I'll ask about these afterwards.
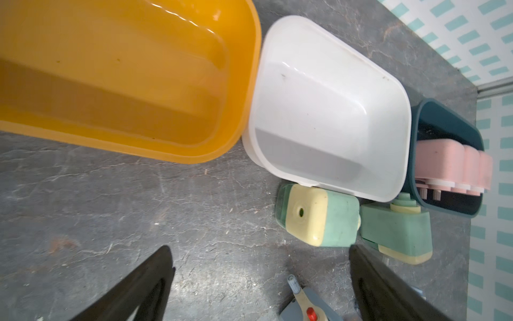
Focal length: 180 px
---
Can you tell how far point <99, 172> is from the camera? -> ~16.9 cm
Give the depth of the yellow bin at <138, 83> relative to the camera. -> ~18.2 cm
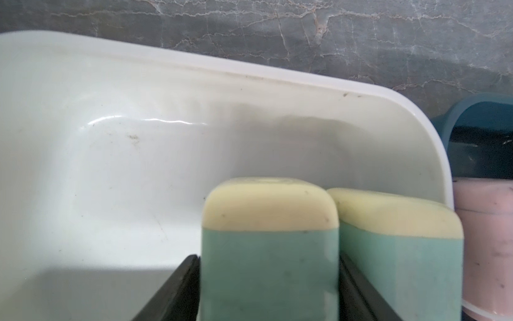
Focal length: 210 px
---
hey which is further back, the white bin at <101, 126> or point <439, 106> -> point <439, 106>
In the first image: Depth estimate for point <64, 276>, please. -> ~15.7 cm
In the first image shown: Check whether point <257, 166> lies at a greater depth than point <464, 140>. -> no
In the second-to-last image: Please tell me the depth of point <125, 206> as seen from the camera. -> ~17.6 cm
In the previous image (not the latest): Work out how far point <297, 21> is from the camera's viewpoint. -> ~18.9 cm
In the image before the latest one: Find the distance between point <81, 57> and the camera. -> ~16.4 cm
